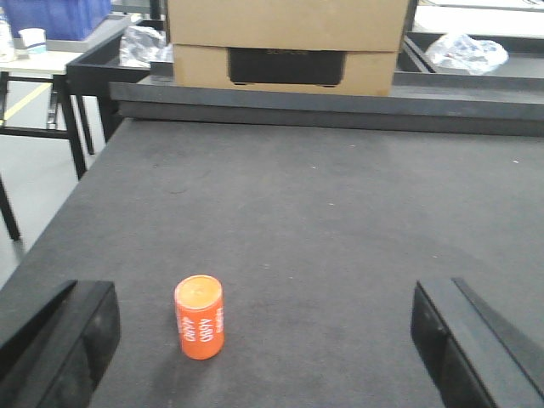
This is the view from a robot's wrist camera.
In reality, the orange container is 44 millimeters wide.
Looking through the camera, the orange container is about 417 millimeters away.
